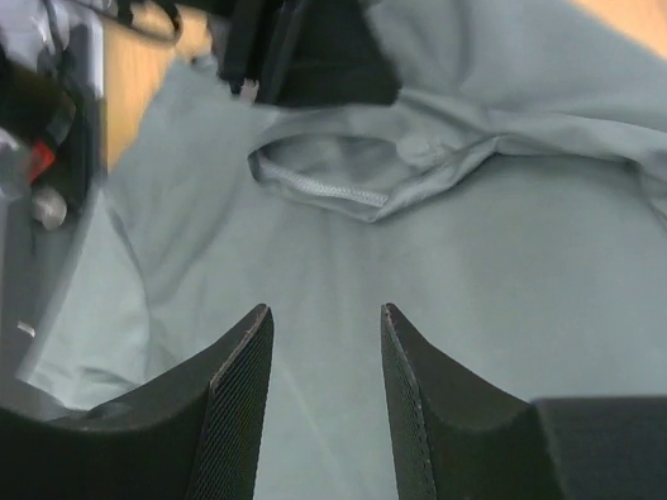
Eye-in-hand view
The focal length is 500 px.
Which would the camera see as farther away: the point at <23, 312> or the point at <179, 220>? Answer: point at <23, 312>
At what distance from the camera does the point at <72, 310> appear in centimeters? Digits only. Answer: 36.7
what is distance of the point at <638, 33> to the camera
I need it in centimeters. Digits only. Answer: 23.6
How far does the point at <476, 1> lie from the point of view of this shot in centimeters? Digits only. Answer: 27.0
